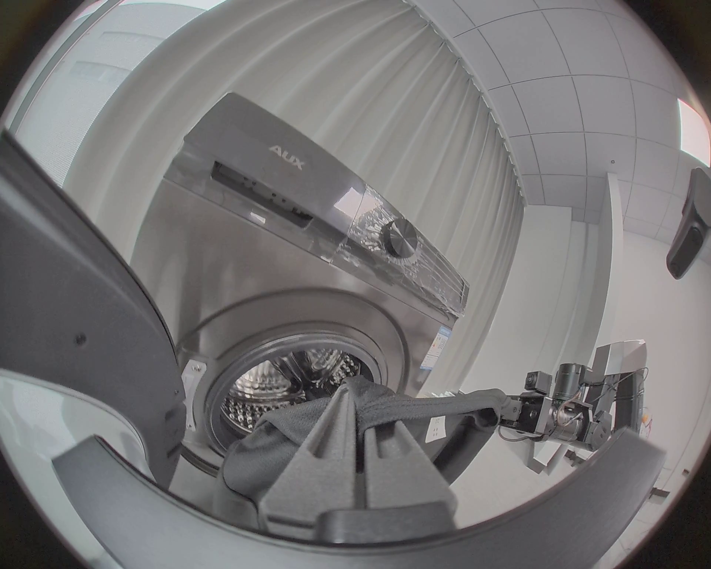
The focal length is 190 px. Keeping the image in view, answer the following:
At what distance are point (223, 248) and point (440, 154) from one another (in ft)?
4.178

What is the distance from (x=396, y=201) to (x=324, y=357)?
30.25 inches

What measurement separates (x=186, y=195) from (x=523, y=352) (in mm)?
2694

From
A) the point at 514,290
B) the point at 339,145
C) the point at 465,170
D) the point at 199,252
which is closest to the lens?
the point at 199,252

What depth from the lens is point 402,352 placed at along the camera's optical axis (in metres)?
0.360

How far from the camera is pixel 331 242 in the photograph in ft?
0.742

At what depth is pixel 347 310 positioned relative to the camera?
276 millimetres

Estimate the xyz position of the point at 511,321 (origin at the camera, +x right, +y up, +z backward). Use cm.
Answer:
(185.3, -44.5, -186.1)

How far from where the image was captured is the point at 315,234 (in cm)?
21.5

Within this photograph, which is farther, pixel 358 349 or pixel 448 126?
pixel 448 126

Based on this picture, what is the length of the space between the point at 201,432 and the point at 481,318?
2.260 m

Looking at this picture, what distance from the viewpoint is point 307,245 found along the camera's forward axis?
215mm

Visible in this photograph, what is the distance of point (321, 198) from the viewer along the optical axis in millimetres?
204

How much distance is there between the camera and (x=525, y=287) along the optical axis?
6.071ft

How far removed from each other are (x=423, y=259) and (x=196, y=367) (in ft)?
1.210

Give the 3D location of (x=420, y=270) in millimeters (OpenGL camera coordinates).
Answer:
(110, 22, -313)

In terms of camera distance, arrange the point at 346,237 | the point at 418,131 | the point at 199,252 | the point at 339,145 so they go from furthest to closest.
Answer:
the point at 418,131, the point at 339,145, the point at 346,237, the point at 199,252

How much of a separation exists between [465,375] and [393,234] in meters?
2.466

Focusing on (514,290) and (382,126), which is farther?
(514,290)

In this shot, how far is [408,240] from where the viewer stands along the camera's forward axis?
27.1 cm

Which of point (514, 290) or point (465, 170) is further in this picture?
point (514, 290)

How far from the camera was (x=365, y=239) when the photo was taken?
0.243 metres

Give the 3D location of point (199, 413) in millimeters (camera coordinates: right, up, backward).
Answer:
(-217, -183, -191)
